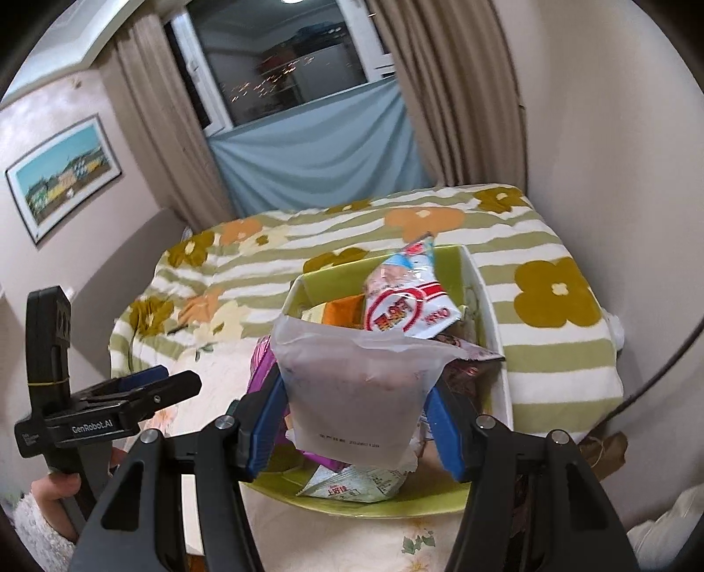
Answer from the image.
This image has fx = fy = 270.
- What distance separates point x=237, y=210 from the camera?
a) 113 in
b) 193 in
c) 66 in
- c
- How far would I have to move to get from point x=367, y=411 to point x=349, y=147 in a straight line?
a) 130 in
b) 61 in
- b
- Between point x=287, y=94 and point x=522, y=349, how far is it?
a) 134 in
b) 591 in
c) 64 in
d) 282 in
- c
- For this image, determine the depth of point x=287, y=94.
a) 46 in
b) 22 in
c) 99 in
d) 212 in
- a
